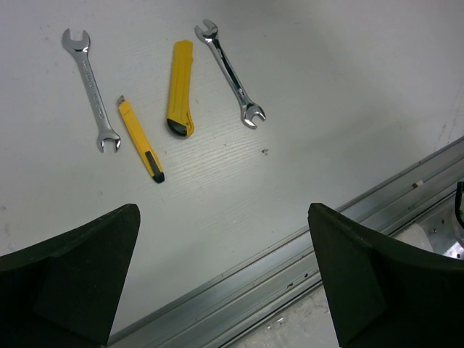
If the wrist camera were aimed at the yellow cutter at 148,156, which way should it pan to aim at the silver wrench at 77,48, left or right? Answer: left
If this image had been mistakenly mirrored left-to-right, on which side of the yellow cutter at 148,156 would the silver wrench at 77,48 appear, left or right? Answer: right
